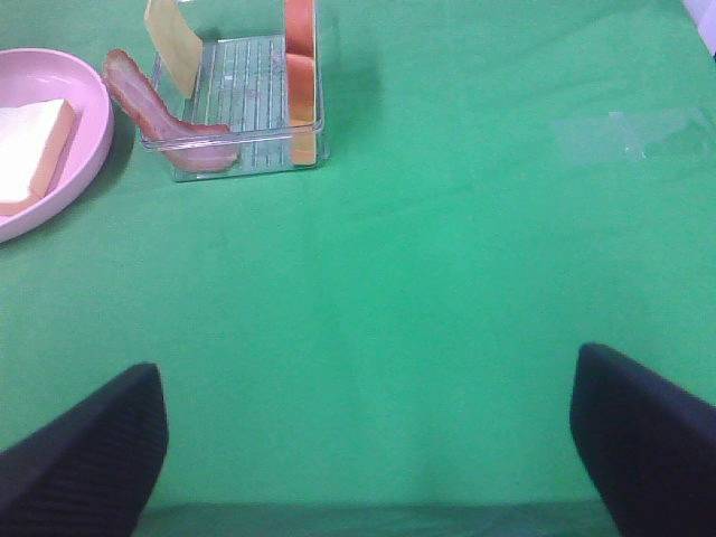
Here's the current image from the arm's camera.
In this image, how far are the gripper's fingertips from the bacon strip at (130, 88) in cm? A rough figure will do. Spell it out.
Thirty-four centimetres
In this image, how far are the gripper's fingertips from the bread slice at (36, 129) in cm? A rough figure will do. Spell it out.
Forty-three centimetres
